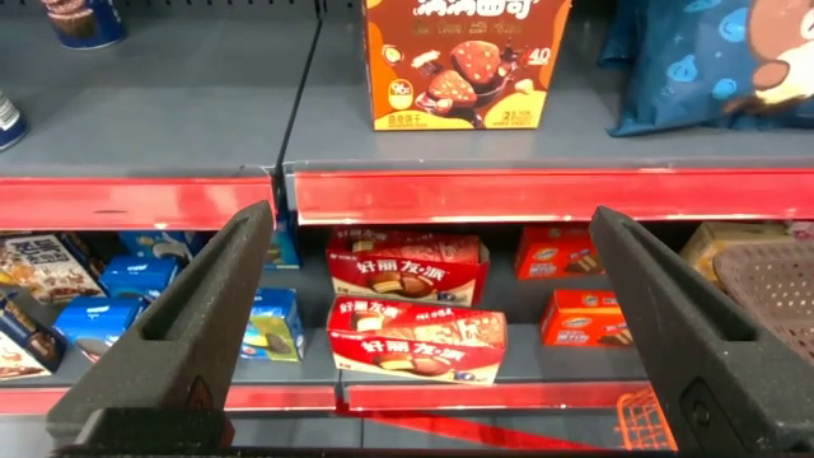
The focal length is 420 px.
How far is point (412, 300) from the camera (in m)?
0.697
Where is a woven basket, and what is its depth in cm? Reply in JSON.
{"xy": [765, 272], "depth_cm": 32.1}
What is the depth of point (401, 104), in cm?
32.3
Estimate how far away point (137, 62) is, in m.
0.439
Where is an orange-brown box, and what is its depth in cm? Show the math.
Location: (459, 52)
Edge pixels: (366, 65), (553, 65)
Apparent size = 553 - 366 = 187 px
True size: about 13.6 cm
Depth = focal length * true size / apparent size = 420 * 13.6 / 187 = 30.5 cm
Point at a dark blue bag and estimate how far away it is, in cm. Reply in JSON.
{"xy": [721, 75], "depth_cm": 29.0}
